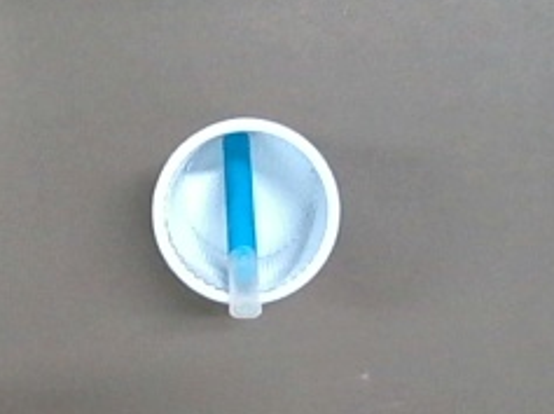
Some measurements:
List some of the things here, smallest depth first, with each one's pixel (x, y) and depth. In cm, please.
1. blue marker: [241, 237], 45.8 cm
2. white cup: [295, 195], 52.3 cm

